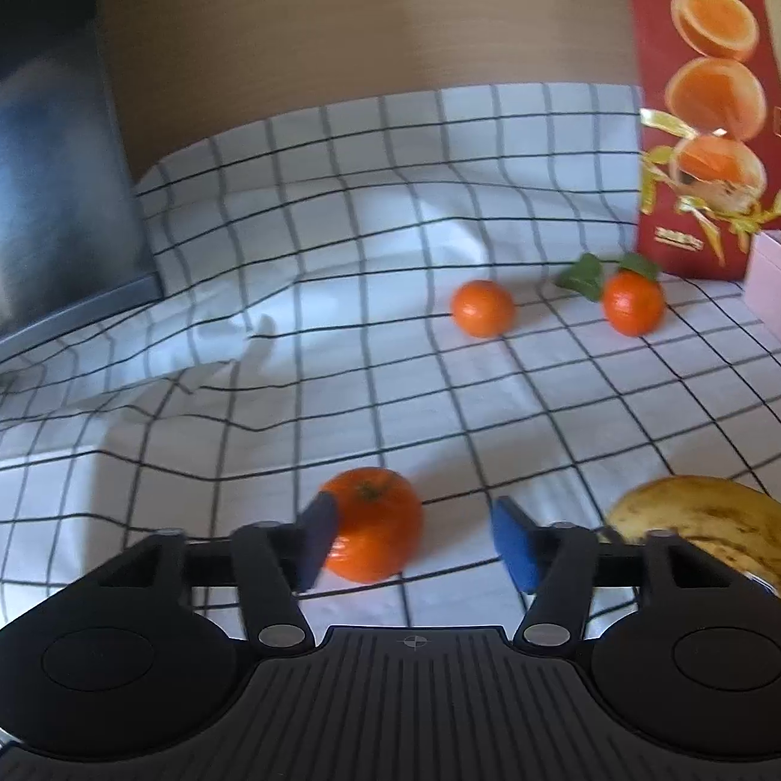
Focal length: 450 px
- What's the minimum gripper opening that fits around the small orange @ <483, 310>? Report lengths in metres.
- 0.043 metres
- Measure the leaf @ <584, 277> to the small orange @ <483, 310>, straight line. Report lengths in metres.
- 0.097 metres
